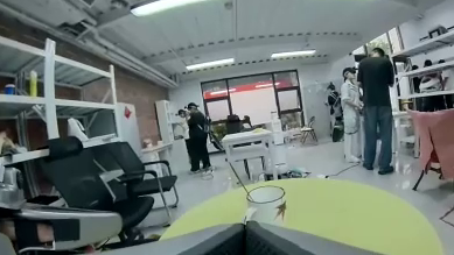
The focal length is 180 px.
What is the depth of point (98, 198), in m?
1.291
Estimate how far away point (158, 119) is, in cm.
490.7
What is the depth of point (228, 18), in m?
3.184
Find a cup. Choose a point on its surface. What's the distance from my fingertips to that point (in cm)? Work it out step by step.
Where the fingertips would meet: pixel (235, 217), depth ≈ 10.7 cm
Cup: pixel (266, 200), depth ≈ 36.5 cm
Ahead = object depth − fingertip depth = 36.5 − 10.7 = 25.8 cm
Right of the fingertips ≈ 5.1 cm
Down from the fingertips ≈ 9.0 cm
Total distance = √(ahead² + right² + down²) = √(25.8² + 5.1² + 9.0²) = 27.8 cm
